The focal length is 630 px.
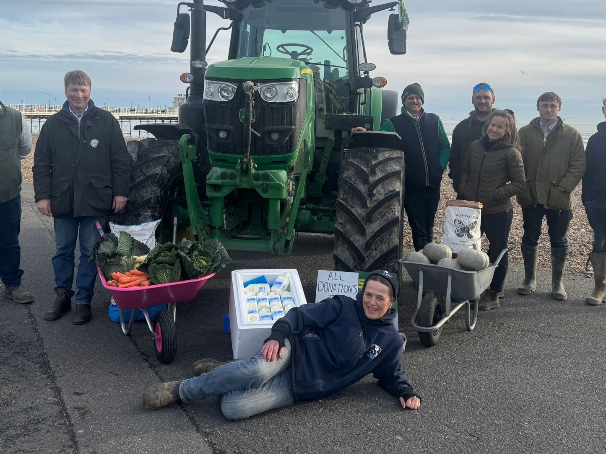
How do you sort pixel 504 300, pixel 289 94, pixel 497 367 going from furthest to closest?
pixel 504 300 > pixel 289 94 > pixel 497 367

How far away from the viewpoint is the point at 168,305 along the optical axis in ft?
15.1

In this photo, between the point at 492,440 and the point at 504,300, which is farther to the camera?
the point at 504,300

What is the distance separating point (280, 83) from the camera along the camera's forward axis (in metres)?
5.28

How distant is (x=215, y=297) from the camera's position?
20.3 feet

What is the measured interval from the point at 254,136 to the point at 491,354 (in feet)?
8.54

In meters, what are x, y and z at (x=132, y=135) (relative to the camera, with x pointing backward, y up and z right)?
(-50.36, 7.26, -13.58)

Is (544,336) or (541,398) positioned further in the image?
(544,336)

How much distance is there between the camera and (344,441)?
3407mm

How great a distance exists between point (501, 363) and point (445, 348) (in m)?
0.45

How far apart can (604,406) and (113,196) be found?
4.08m

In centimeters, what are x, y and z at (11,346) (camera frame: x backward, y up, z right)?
(-469, -89, -216)

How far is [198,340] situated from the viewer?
492 cm

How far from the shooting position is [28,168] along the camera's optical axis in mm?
18013

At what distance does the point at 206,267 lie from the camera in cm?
458

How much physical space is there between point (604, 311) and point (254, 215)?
340 centimetres

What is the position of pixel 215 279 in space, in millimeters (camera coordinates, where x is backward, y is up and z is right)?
(-6925, -576, -955)

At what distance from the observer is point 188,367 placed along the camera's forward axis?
439 centimetres

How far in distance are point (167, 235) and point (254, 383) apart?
290 cm

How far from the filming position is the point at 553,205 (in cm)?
616

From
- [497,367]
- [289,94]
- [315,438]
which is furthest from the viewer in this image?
[289,94]

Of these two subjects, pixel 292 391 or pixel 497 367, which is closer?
pixel 292 391

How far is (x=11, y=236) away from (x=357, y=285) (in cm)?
324
